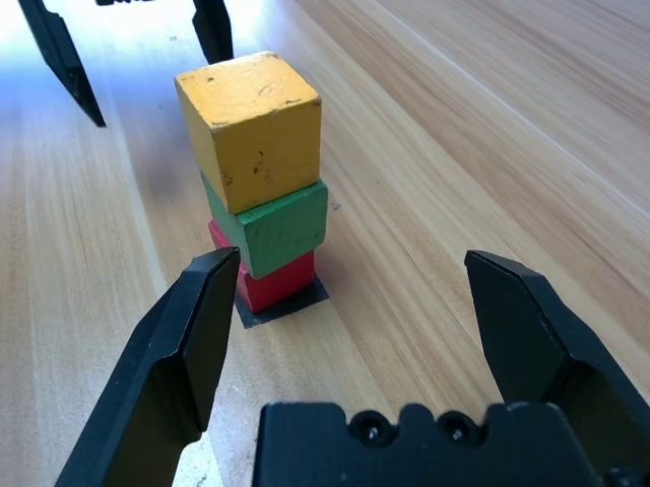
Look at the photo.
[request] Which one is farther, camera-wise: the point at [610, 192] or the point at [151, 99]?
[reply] The point at [151, 99] is more distant.
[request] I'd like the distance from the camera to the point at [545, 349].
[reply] About 3.4 inches.
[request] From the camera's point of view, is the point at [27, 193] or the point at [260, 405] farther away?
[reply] That would be the point at [27, 193].
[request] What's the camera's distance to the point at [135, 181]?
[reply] Roughly 11.1 inches.
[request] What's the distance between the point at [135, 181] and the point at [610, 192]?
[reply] Around 13.1 inches, point to point.
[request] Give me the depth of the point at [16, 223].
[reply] It's 10.0 inches away.
